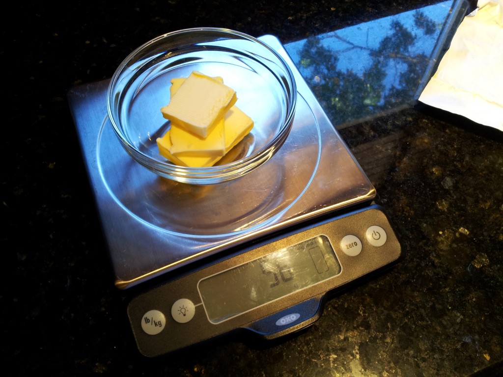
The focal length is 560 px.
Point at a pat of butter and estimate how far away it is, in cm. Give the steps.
Position in the image: (199, 104)
Opposite edges: (166, 118), (232, 89)
Apparent size = √((232 - 166)² + (118 - 89)²) = 72 px
Physical size ≈ 4.6 cm
Depth = focal length · physical size / apparent size = 560 · 4.6 / 72 = 35.8 cm
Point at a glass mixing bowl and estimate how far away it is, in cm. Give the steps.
Position in the image: (209, 59)
Opposite edges: (106, 101), (295, 95)
Apparent size = √((295 - 106)² + (101 - 95)²) = 189 px
Physical size ≈ 13.8 cm
Depth = focal length · physical size / apparent size = 560 · 13.8 / 189 = 40.9 cm
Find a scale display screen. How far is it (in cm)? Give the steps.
Position in the image: (268, 278)
Opposite edges: (204, 304), (334, 253)
Apparent size = √((334 - 204)² + (304 - 253)²) = 140 px
Physical size ≈ 8.7 cm
Depth = focal length · physical size / apparent size = 560 · 8.7 / 140 = 34.8 cm
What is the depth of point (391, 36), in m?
0.483
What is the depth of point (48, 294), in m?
0.357
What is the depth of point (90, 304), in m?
0.355
